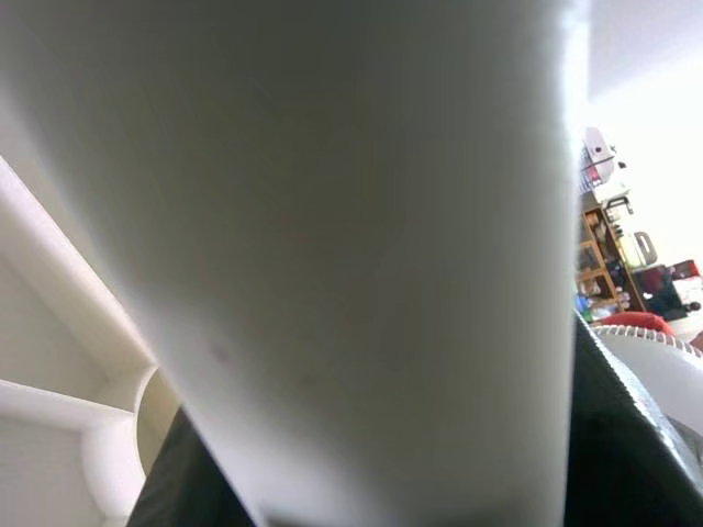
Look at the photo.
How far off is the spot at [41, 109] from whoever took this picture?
4.8 cm.

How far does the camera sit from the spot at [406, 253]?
4.9 cm.

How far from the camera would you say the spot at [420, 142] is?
4.6 cm.

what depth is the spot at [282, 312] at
5.3 cm.

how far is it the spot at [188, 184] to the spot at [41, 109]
1.8 cm.

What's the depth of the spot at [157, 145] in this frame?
4.8 cm.

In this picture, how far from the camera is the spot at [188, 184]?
4.9 cm.

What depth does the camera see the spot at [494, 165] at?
4.8 cm.

